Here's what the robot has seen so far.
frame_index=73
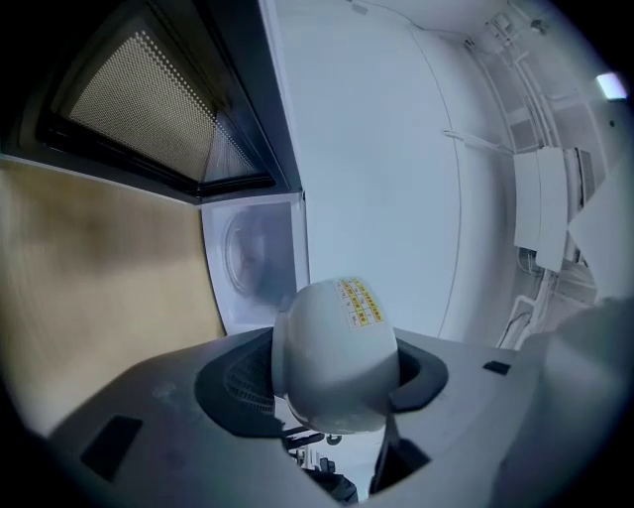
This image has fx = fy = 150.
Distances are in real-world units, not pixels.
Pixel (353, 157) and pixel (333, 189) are 22 cm apart.
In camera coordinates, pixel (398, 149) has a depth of 72 cm.
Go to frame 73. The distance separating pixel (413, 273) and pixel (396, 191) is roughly 53 cm.
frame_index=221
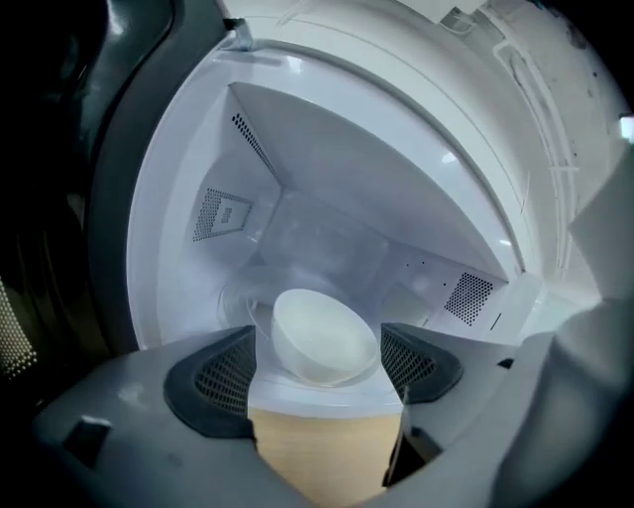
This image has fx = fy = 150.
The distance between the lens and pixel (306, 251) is 34 cm.
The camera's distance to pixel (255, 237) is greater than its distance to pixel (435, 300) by 10 cm.
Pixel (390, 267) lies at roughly 33 cm from the camera.
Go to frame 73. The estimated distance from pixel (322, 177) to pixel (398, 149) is 50 cm.
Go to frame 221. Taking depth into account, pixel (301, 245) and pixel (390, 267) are 21 cm apart.
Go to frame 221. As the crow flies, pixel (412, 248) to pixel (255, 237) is 32 cm.
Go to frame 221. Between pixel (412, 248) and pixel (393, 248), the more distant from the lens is pixel (393, 248).
